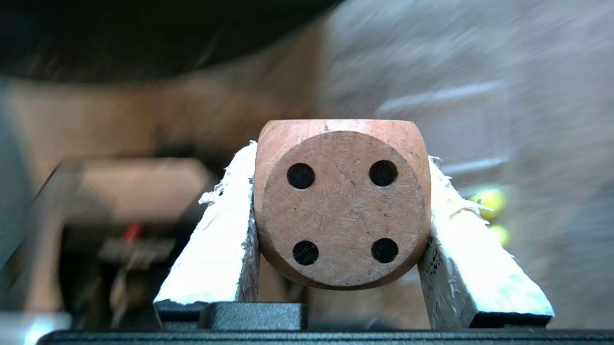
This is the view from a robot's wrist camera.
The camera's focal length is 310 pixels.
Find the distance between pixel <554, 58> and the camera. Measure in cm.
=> I'd say 67.2 cm.
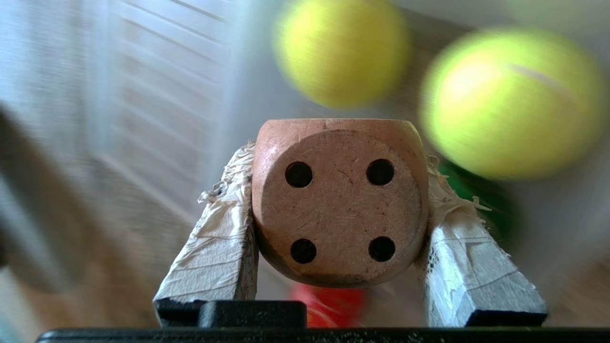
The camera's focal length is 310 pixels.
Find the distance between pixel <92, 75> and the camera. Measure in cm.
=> I'd say 37.1 cm.
